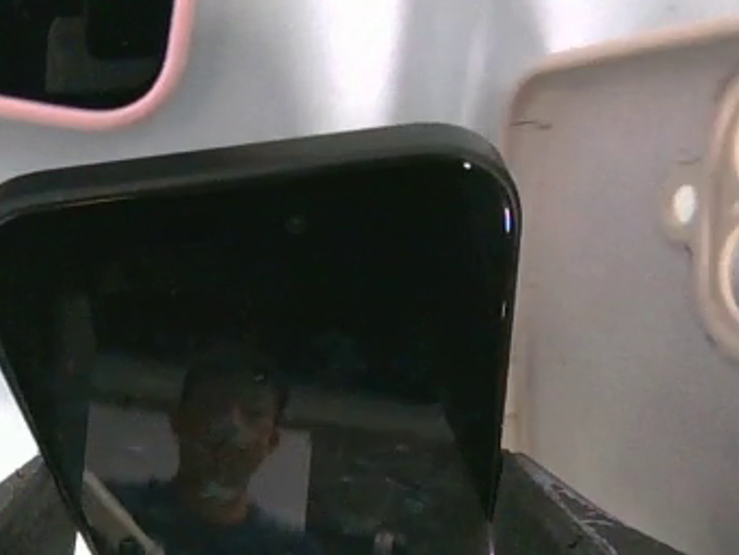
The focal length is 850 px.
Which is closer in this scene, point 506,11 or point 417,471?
point 417,471

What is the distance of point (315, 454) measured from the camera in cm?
12.0

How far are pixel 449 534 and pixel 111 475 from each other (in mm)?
55

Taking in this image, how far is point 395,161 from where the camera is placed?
0.318 feet

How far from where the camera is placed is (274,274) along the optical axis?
3.99 inches

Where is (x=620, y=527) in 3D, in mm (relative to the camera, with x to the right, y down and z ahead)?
(31, 31, 104)

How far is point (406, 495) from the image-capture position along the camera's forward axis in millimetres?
127

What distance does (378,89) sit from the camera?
154mm

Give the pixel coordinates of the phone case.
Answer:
(662,304)

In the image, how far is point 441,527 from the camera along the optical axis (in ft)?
0.433

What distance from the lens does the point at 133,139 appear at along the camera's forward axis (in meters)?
0.143

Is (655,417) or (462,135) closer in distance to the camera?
(462,135)

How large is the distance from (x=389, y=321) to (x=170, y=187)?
0.033 m

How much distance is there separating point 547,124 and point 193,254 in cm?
8.6

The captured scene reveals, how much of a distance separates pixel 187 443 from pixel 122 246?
3.3cm

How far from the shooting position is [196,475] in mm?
119

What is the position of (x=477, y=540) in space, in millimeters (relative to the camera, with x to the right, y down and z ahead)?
(18, 43, 135)

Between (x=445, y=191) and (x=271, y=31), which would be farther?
(x=271, y=31)
